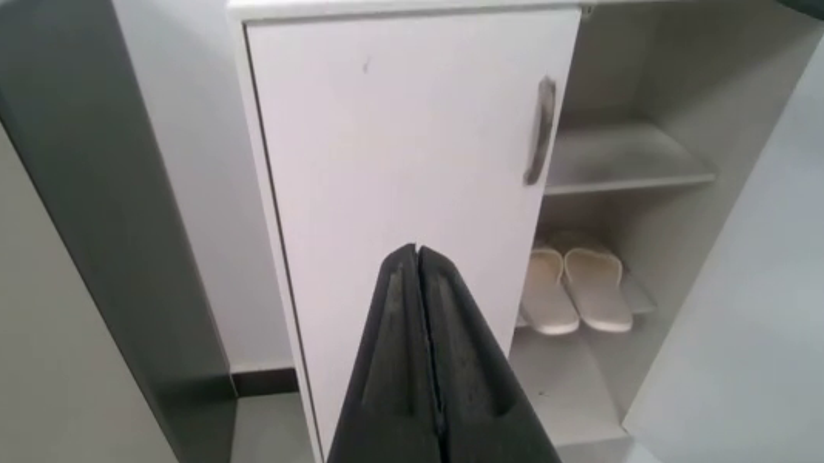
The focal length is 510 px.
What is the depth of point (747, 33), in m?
0.503
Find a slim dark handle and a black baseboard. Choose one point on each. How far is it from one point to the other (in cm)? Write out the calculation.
Slim dark handle: pixel (548, 85), depth ≈ 39.3 cm
Black baseboard: pixel (256, 383), depth ≈ 95.5 cm
Difference across the image ≈ 49.7 cm
Depth difference = 95.5 - 39.3 = 56.2 cm
Total distance = √(difference across the image² + depth difference²) = √(49.7² + 56.2²) = 75.0 cm
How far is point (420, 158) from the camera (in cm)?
41.8
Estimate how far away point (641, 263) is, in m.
0.692
